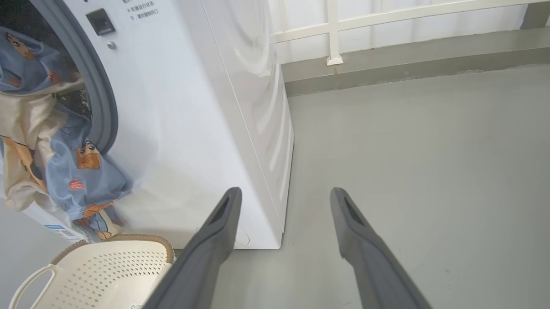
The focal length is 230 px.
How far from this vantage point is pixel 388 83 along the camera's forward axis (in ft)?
2.794

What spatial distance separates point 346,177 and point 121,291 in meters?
0.584

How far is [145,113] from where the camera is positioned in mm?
279

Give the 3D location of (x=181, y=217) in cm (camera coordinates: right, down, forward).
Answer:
(-16.9, 11.5, 40.8)

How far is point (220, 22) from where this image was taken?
0.260 metres

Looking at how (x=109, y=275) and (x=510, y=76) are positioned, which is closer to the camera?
(x=109, y=275)

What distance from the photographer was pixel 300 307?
0.386 m

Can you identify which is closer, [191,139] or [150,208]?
[191,139]

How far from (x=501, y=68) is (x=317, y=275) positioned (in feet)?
3.166

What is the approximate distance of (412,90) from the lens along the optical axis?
0.783 meters

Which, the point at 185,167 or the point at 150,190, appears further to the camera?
the point at 150,190

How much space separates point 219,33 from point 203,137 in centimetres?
12.3

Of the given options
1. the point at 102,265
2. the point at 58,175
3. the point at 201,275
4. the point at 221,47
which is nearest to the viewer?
the point at 201,275

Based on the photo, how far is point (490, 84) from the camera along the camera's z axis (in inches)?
27.77

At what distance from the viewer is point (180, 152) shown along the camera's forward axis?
0.298m

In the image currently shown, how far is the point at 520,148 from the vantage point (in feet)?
1.652

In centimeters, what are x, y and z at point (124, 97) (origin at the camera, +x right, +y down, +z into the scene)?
(-18.3, -6.9, 27.4)

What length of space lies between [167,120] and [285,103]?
39.1 cm

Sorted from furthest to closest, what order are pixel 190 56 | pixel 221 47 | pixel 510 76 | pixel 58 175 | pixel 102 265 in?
pixel 510 76 > pixel 102 265 > pixel 58 175 > pixel 221 47 > pixel 190 56

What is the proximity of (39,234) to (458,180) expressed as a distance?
43.96 inches

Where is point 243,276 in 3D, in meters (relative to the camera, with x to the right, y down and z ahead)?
(-0.063, 0.246, 0.450)

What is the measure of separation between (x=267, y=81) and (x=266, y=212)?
250 mm

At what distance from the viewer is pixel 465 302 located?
33.2 centimetres
